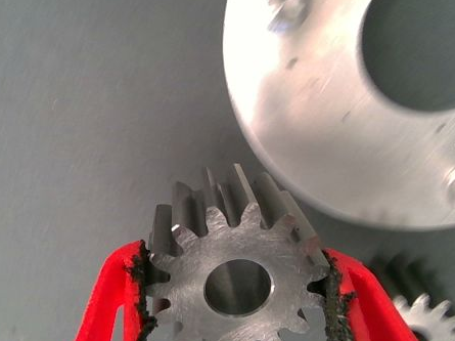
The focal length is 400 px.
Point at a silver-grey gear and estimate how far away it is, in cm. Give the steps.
Location: (235, 245)
Edges: (151, 259), (327, 266)
Size in pixels = √((327 − 151)² + (266 − 259)²) = 176 px
True size ≈ 3.8 cm
Depth = focal length × true size / size in pixels = 400 × 3.8 / 176 = 8.6 cm
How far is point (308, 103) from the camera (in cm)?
13.7
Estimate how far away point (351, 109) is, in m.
0.136
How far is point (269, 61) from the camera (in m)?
0.133
